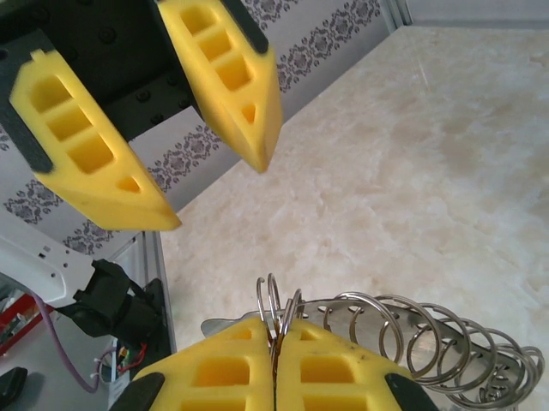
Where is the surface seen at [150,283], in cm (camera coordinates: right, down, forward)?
(-22.7, 13.7, 61.6)

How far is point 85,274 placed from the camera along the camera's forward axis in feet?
1.455

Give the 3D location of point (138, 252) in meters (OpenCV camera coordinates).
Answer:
(-0.299, 0.095, 0.740)

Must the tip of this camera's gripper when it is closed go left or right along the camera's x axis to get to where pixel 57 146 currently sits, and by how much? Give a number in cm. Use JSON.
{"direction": "left", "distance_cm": 6.6}

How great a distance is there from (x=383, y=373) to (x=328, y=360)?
0.040ft

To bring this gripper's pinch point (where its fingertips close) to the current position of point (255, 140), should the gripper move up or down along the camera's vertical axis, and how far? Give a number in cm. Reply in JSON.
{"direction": "up", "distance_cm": 5.7}

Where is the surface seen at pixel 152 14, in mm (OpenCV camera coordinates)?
(-46, -74, 127)

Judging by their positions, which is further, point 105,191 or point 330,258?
point 330,258

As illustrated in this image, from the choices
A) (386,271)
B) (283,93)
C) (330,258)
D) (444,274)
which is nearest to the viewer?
(444,274)

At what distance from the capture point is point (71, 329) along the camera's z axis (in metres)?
0.687

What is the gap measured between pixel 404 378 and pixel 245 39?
108 mm

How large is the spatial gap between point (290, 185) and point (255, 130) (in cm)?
48.0

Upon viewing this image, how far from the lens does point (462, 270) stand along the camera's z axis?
331 mm

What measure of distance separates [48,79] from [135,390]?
98 millimetres

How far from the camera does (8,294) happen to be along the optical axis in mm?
1030

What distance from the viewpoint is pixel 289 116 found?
0.796 metres

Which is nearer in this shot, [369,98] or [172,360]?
[172,360]

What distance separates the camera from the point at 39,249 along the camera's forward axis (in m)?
0.407

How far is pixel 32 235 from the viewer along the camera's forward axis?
1.339 feet

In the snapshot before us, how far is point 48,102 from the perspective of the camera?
0.108 meters

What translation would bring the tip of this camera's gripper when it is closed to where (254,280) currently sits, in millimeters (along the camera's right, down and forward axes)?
(-30, 67, 390)

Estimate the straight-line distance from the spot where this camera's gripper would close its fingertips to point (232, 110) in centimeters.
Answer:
6.9

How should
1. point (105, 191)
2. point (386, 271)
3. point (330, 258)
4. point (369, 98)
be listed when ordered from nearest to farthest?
point (105, 191) < point (386, 271) < point (330, 258) < point (369, 98)

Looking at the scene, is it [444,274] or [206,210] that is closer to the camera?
[444,274]

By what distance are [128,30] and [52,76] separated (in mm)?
41

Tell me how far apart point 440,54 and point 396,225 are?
1.220 feet

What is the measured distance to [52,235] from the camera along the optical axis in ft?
2.390
